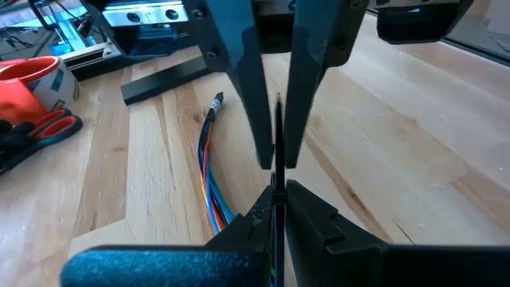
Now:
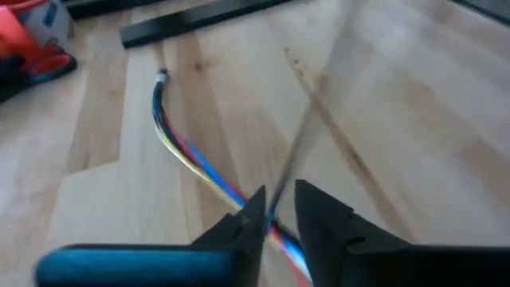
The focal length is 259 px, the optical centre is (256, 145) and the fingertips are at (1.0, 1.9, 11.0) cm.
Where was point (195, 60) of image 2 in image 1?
[193, 111]
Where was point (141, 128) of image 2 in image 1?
[145, 184]
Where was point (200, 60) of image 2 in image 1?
[198, 111]
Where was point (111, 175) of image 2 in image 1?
[119, 233]
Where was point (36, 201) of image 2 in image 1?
[45, 267]
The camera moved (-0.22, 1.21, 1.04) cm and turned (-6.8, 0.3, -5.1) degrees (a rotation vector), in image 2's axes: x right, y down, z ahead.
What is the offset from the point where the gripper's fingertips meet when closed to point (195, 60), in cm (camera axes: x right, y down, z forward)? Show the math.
In image 1: (193, 111)
Lens distortion: small
Without the rotation = (193, 111) rotated by (6.8, -0.3, 5.1) degrees = (195, 73)
Shift in y = 73 - 60 = 13 px
Pixels from centre = 73 - 145 = -72 px
Depth = (focal length * move down - pixels from centre * move ahead) / shift = (259 * 1.21 - (-72) * 1.04) / 13 = (313.39 - (-74.88)) / 13 = 388.27 / 13 = 29.9 cm
Right of the camera = (x - centre x) * depth / focal length = (195 - 256) * 29.9 / 259 = -7.0 cm
Down from the camera = (y - centre y) * depth / focal length = (60 - 145) * 29.9 / 259 = -9.8 cm
From the fingertips = (right, down, depth) - fingertips = (-7.0, -9.8, 29.9) - (1.0, 1.9, 11.0) = (-8.0, -11.7, 18.9) cm
Would the fingertips close on that exact spot? no
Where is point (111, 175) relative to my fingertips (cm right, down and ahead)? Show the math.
In image 1: (119, 233)
Lens distortion: small
Without the rotation = (119, 233) rotated by (6.8, -0.3, 5.1) degrees = (116, 188)
Shift in y = 188 - 175 = 13 px
Pixels from centre = 188 - 145 = 43 px
Depth = (focal length * move down - pixels from centre * move ahead) / shift = (259 * 1.21 - 43 * 1.04) / 13 = (313.39 - 44.72) / 13 = 268.67 / 13 = 20.7 cm
Right of the camera ≈ -11.8 cm
Down from the camera ≈ 2.4 cm
From the fingertips = (right, down, depth) - fingertips = (-11.8, 2.4, 20.7) - (1.0, 1.9, 11.0) = (-12.8, 0.5, 9.7) cm
Would the fingertips close on that exact spot? no
